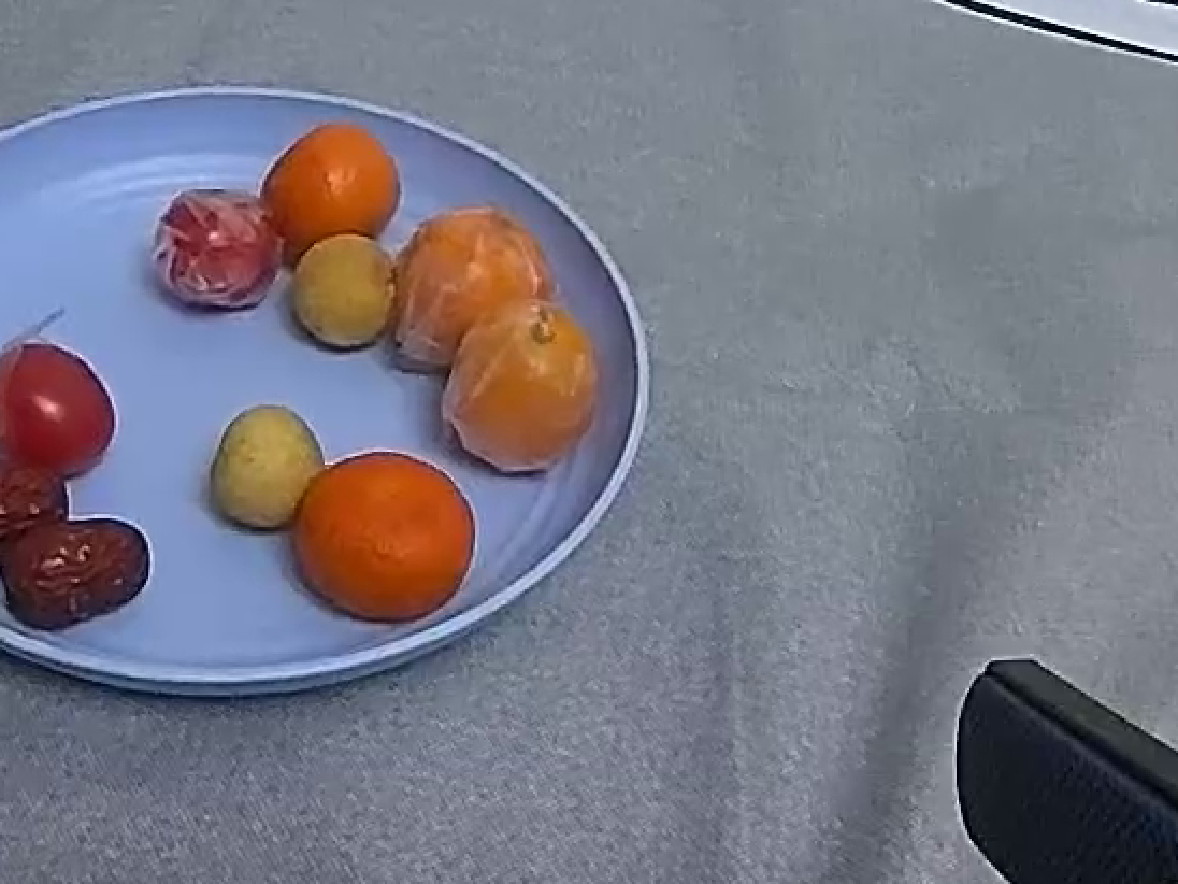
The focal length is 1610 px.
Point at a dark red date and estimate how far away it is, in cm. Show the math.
Position in the image: (78, 571)
Edge pixels: (2, 589), (146, 553)
Span in the image = √((146 - 2)² + (589 - 553)²) = 148 px
True span ≈ 3.1 cm
Depth = focal length · true span / span in the image = 1610 · 3.1 / 148 = 33.7 cm
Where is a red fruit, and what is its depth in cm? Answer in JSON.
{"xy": [41, 405], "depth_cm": 35.2}
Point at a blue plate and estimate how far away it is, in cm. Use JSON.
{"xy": [18, 231], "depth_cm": 41.5}
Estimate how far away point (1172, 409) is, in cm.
39.7
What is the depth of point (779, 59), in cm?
51.6
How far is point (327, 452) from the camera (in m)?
0.37
